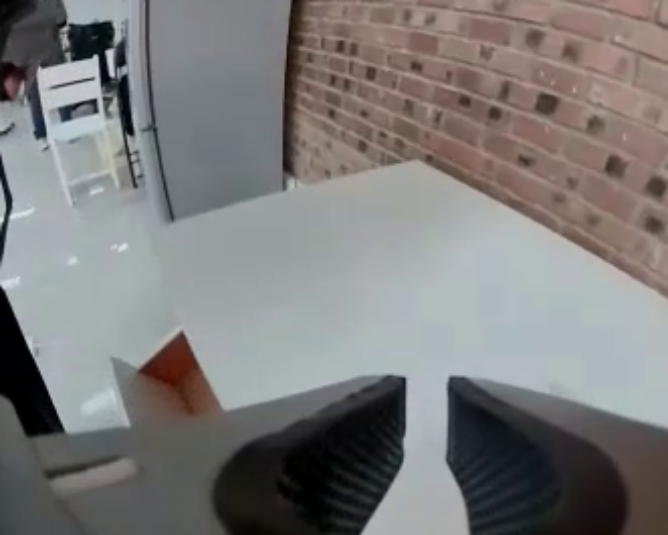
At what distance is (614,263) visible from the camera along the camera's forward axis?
0.437 metres

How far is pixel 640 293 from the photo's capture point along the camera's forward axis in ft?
1.221

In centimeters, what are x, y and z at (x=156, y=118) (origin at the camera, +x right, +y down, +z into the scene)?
(-62.9, -47.7, 95.1)

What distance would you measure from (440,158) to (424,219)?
0.297 meters

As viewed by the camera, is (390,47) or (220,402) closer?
(220,402)

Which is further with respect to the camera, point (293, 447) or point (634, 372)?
point (634, 372)

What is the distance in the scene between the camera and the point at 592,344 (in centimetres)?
30.7

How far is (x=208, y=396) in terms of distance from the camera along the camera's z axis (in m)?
0.574

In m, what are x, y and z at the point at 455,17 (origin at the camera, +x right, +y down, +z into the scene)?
(0.244, -0.573, 0.519)

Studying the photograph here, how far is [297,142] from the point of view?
132.4 centimetres

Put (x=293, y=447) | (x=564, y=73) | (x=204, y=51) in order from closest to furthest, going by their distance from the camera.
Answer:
(x=293, y=447) < (x=564, y=73) < (x=204, y=51)

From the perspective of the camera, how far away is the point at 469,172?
25.89 inches

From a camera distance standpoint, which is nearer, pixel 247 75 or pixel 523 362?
pixel 523 362

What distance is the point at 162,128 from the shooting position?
98.6 cm

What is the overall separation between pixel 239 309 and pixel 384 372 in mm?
174

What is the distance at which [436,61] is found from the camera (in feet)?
2.000

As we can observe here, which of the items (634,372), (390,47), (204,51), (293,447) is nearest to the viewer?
(293,447)

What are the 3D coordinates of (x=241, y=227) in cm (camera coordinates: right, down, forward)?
(-14.2, -5.9, 47.1)

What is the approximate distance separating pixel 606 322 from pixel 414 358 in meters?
0.308

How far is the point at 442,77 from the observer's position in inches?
24.18

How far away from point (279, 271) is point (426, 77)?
0.613 metres

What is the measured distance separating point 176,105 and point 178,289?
0.896 meters

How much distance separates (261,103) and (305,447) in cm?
128.6
